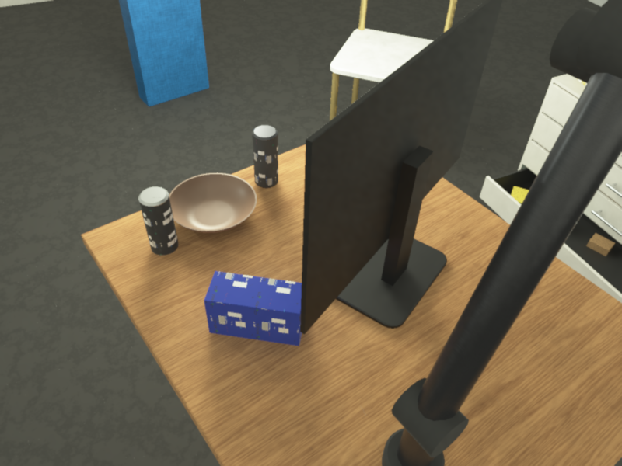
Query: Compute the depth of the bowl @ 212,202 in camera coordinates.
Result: 114.9 centimeters
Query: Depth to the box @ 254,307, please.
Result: 84.6 centimeters
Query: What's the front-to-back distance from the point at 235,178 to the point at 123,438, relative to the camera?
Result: 37.0 centimeters
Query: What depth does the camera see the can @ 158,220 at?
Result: 97.2 centimeters
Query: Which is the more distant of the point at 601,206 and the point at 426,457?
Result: the point at 601,206
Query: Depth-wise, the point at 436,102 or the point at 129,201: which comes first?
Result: the point at 436,102
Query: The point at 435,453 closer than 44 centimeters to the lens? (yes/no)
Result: no
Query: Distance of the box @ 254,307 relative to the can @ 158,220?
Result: 26.4 centimeters
